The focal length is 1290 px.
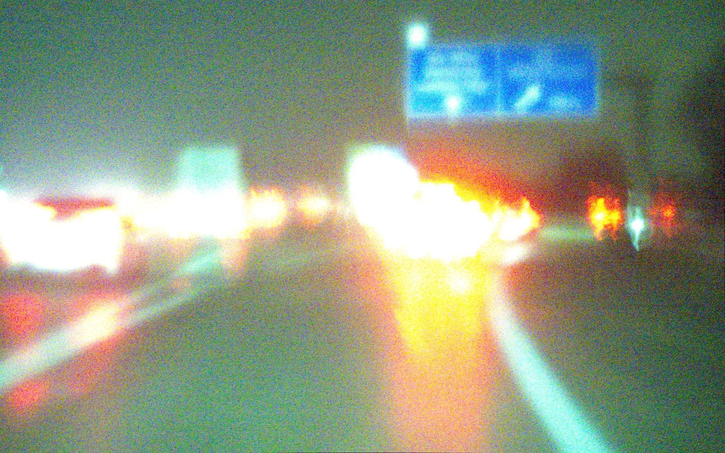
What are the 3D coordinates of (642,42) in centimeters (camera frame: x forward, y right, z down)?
(5399, 1178, -744)

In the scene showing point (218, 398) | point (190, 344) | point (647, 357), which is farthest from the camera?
point (190, 344)

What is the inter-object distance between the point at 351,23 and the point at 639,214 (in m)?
18.0

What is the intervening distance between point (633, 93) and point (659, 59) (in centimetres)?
176

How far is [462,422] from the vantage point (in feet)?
30.2

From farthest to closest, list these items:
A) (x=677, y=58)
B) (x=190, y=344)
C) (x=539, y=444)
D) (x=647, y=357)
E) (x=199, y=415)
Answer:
(x=677, y=58) → (x=190, y=344) → (x=647, y=357) → (x=199, y=415) → (x=539, y=444)

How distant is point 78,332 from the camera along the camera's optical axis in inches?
594

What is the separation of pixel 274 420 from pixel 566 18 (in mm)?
47246

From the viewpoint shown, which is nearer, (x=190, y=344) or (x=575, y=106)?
(x=190, y=344)

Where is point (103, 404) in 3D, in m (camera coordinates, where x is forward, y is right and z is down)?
(9.90, -1.96, 1.39)

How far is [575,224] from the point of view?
54837mm

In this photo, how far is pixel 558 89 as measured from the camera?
5470 cm

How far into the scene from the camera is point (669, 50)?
53771 mm

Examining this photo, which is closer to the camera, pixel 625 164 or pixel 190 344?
pixel 190 344

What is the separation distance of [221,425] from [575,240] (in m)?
47.1

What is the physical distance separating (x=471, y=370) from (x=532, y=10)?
4401 centimetres

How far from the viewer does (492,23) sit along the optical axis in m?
54.6

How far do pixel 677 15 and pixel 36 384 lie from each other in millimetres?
46288

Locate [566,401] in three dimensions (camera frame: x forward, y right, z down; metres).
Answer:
(10.31, 1.64, 1.42)

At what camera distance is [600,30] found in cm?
5440

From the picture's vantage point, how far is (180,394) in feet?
34.2

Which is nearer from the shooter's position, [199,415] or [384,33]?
[199,415]

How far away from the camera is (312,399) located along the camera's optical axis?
33.6 ft
